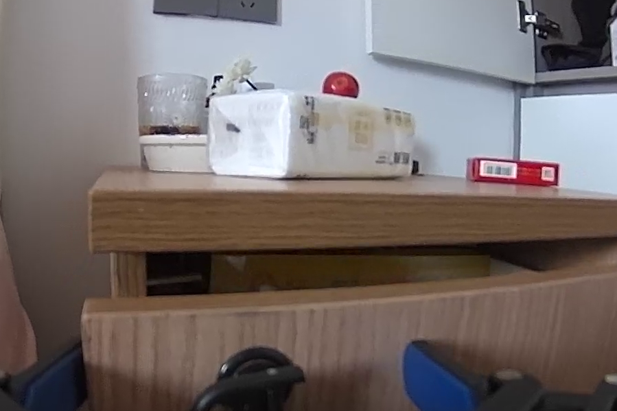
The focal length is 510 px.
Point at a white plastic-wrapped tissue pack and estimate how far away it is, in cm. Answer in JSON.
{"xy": [276, 134], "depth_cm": 30.8}
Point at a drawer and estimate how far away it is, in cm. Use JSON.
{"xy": [569, 326], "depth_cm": 16.0}
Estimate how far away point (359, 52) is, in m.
0.709
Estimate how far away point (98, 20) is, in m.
0.588
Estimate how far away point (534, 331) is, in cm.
15.5
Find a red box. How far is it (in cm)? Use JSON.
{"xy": [482, 168], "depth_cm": 42.9}
